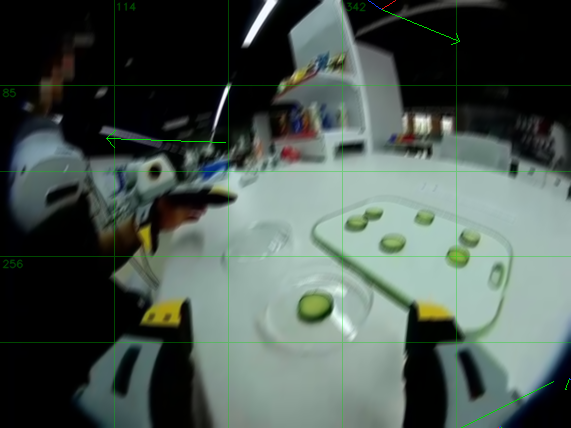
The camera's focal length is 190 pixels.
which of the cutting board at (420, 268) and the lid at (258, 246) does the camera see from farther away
the lid
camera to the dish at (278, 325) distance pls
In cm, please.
approximately 14.7 centimeters
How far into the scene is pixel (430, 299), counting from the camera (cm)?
approximately 12.6 centimeters
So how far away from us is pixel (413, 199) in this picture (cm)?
approximately 34.5 centimeters
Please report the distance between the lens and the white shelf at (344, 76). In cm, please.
approximately 89.1 centimeters
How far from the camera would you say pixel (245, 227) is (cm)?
approximately 35.4 centimeters
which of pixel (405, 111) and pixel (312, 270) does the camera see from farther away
pixel (405, 111)
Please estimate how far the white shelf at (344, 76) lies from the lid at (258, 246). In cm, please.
approximately 114.4 centimeters
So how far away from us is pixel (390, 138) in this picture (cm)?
approximately 237.6 centimeters
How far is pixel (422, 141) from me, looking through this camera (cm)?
approximately 214.9 centimeters
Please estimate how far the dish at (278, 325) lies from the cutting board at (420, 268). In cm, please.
approximately 15.7 centimeters
